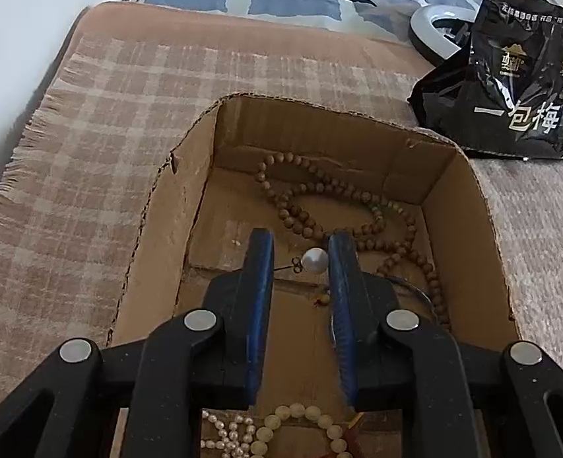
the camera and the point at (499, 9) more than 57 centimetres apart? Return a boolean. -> False
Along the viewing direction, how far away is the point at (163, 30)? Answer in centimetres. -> ~36.0 centimetres
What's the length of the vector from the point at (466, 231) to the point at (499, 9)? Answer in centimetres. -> ~16.4 centimetres
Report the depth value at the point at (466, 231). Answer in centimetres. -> ~22.5 centimetres
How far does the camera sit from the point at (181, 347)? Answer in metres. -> ~0.075 metres
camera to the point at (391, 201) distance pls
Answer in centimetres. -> ~27.3 centimetres
